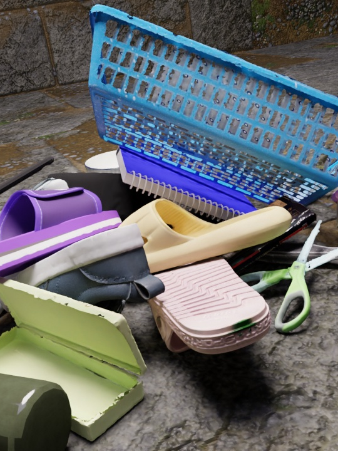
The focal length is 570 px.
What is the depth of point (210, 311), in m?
0.520
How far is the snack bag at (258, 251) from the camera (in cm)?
69.7
